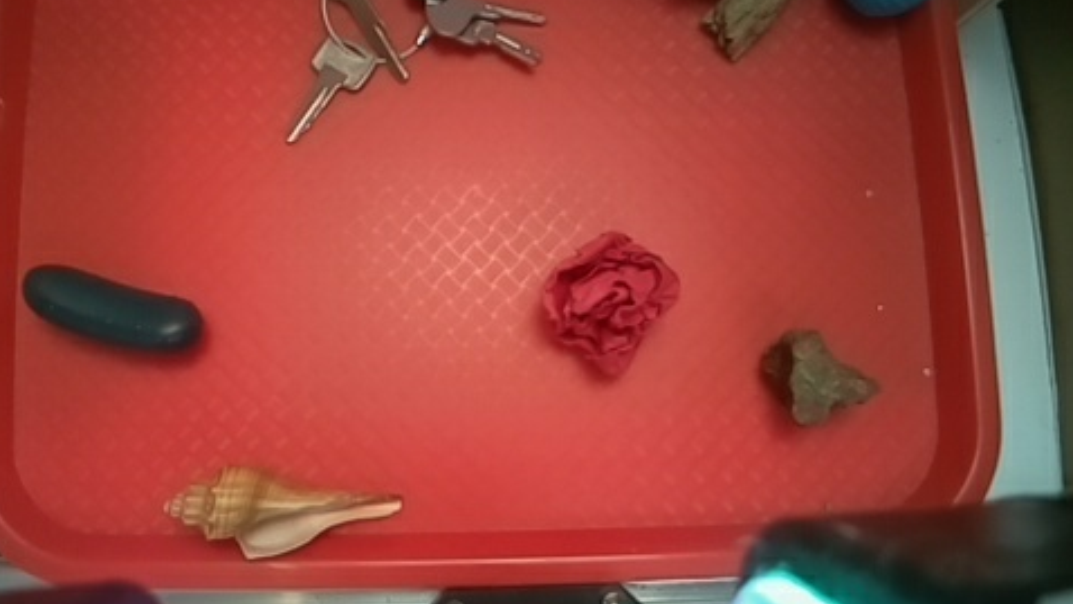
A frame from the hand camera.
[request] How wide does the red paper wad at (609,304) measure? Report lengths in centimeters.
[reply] 4 centimeters
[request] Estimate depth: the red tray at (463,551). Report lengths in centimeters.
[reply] 28 centimeters
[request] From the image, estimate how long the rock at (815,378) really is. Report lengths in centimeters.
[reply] 4 centimeters
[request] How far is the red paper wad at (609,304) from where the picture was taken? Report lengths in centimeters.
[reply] 27 centimeters
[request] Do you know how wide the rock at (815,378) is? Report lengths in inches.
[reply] 1 inch
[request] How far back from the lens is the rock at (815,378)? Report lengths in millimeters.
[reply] 267 millimeters
